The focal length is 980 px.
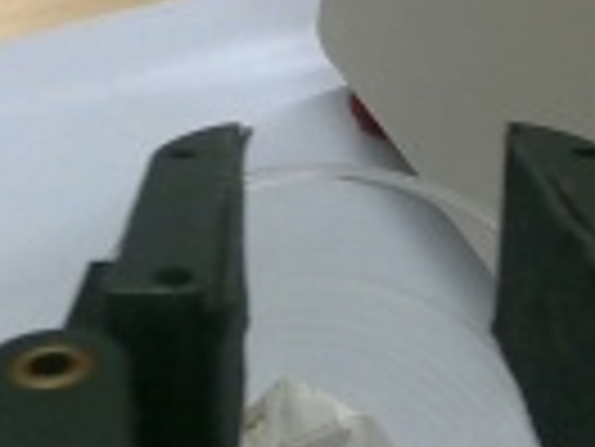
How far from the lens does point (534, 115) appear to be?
19.5 cm

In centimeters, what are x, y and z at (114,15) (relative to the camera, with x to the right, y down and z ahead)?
(-5.8, -6.6, 30.6)

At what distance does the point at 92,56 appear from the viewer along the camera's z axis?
293mm

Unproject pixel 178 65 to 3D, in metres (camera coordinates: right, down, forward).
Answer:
(-0.036, -0.048, 0.293)

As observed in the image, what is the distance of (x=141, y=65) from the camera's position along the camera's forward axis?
0.957 ft

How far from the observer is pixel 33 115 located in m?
0.28

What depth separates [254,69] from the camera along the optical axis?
0.970 ft

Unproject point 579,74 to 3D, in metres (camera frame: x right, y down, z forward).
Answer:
(0.052, -0.028, 0.179)

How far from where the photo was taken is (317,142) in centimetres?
27.9

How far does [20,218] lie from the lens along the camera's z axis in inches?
9.87

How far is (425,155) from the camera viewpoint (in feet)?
0.78

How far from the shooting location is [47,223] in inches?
9.87
